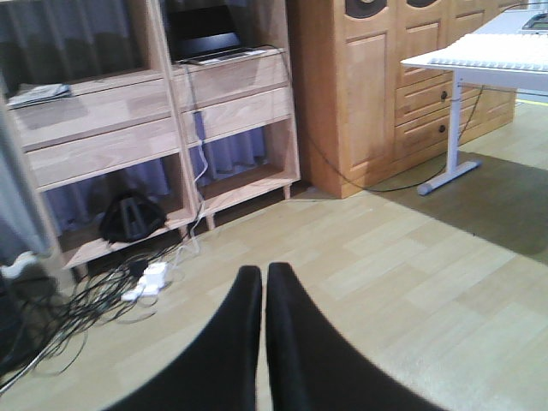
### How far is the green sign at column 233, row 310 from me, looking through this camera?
I don't see any green sign in this image.

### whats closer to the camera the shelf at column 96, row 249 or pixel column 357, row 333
Pixel column 357, row 333

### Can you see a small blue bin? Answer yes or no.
No

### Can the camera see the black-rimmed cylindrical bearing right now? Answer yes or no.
No

